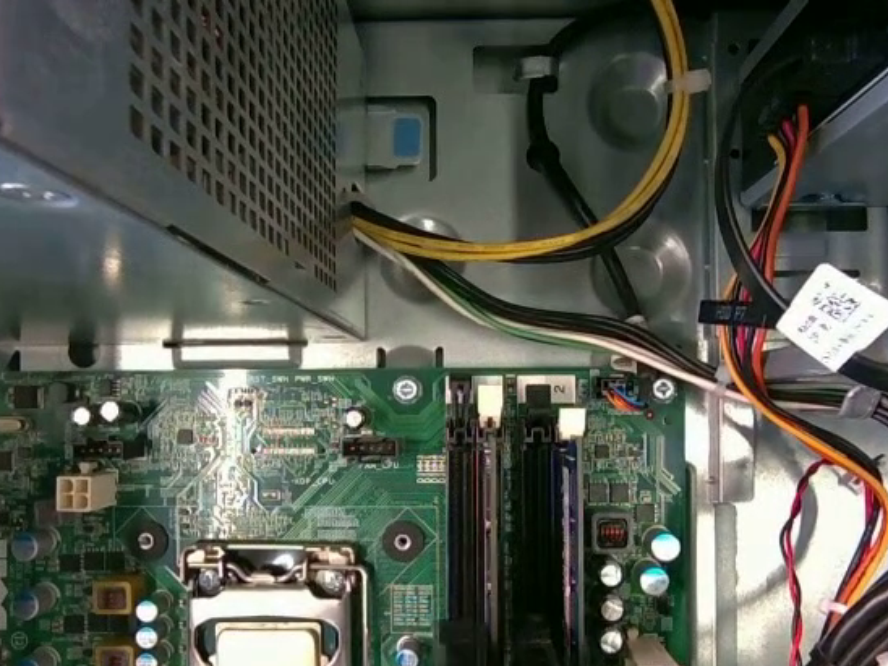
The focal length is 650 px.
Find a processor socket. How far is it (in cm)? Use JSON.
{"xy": [276, 611], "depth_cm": 17.9}
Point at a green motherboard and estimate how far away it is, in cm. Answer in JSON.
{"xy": [104, 493], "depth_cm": 18.1}
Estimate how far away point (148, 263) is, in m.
0.09
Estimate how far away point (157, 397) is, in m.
0.19
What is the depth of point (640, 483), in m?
0.18
